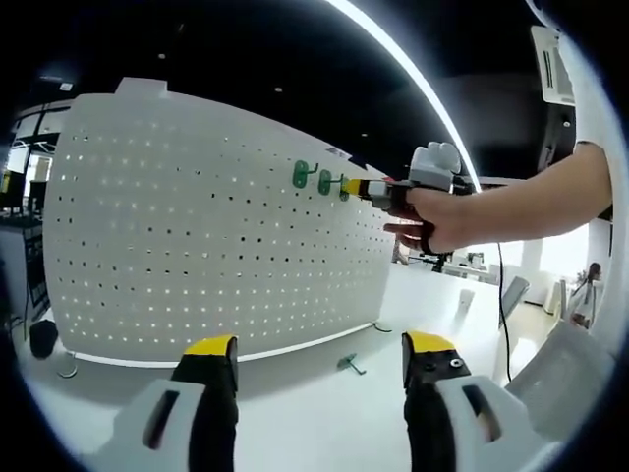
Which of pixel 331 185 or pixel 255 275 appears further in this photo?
pixel 331 185

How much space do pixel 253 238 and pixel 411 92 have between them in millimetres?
2885

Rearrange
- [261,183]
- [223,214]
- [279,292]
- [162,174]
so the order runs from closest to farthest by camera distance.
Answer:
1. [162,174]
2. [223,214]
3. [261,183]
4. [279,292]

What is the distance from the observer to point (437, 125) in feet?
8.233

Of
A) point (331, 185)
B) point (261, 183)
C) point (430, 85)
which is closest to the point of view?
point (261, 183)

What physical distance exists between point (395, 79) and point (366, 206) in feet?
8.157

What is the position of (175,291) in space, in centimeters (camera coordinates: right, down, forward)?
(-18.6, 6.7, 22.0)

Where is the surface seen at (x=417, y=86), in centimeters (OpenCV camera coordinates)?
(101.0, -156.1, 149.7)

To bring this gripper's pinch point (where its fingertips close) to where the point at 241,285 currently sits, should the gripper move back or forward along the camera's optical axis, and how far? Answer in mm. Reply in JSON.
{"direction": "forward", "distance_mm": 157}

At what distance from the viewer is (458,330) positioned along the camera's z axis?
0.484m

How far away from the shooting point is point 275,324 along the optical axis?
0.328 metres

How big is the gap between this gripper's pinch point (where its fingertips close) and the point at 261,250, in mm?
191

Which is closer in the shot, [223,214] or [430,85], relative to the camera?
[223,214]

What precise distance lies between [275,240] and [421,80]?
7.180 ft

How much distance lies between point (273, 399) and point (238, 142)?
35.4cm

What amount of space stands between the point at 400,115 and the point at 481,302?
9.302ft

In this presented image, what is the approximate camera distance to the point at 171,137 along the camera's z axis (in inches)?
7.35

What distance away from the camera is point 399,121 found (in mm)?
2696

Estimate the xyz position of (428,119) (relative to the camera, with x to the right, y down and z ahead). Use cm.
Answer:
(169.5, -183.5, 244.4)

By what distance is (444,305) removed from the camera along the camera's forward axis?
2.437 ft

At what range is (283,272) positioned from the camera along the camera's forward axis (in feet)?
1.063

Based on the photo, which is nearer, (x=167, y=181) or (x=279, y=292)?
(x=167, y=181)

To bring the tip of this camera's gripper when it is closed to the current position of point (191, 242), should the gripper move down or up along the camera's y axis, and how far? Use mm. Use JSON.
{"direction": "up", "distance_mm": 48}

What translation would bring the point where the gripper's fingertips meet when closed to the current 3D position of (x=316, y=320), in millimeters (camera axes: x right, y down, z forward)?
(1, 106, 264)

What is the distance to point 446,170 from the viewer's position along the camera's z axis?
239mm

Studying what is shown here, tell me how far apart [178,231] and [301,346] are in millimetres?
301

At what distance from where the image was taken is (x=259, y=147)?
10.52 inches
